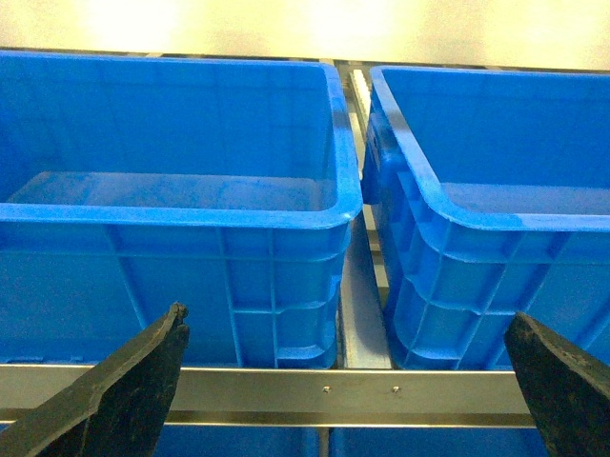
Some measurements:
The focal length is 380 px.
Distance from pixel (288, 302) to pixel (289, 52), in mm? Answer: 921 millimetres
Between pixel (288, 302) and pixel (207, 141), which is at greater depth? Answer: pixel (207, 141)
i need the depth for pixel (230, 126)
I need it in mm. Answer: 492 millimetres
Would you say pixel (510, 105) or pixel (289, 52) is farther from the camera? Answer: pixel (289, 52)
Any idea how far pixel (510, 105) is from pixel (207, 141), in mm? Answer: 389 millimetres
